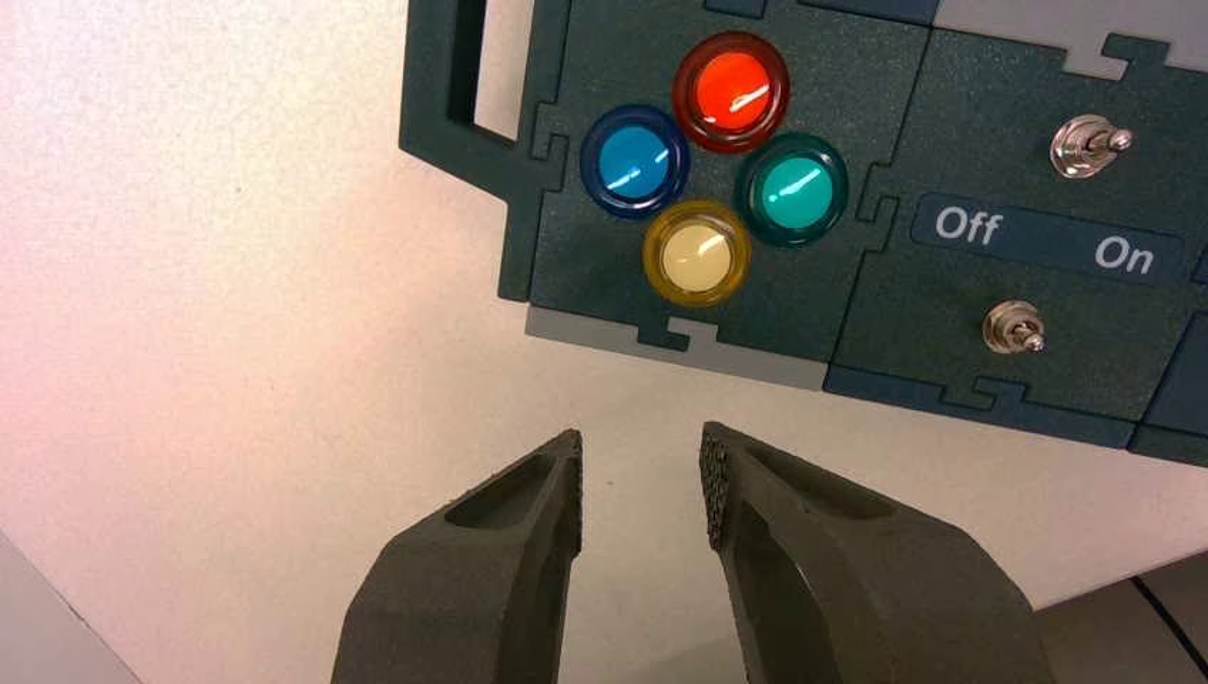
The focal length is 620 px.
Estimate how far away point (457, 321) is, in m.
0.295
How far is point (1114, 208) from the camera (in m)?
0.174
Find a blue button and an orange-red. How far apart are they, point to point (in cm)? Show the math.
Blue button: pixel (636, 160), depth ≈ 17.4 cm
Orange-red: pixel (730, 89), depth ≈ 16.7 cm
Offset in the image plane ≈ 3.0 cm
Depth offset = 17.4 - 16.7 = 0.7 cm
Distance = sqrt(offset in the image plane^2 + depth offset^2) = sqrt(3.0^2 + 0.7^2) = 3.1 cm
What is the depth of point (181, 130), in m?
0.280
